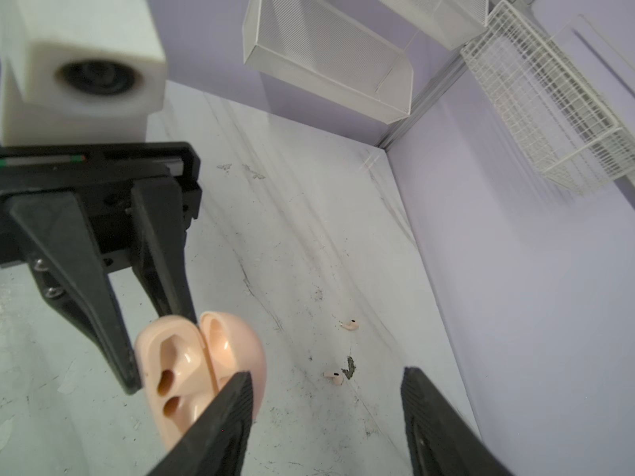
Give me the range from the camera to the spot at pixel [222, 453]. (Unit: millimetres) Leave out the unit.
73

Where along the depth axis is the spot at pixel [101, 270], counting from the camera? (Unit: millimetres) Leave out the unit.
107

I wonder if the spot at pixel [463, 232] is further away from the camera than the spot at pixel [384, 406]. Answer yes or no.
Yes.

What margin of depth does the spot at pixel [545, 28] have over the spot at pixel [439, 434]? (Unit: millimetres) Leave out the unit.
412

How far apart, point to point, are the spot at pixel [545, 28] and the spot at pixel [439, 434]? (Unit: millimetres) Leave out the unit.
706

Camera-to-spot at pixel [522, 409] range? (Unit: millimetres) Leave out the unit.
479

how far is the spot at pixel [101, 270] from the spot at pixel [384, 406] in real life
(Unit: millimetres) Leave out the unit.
462

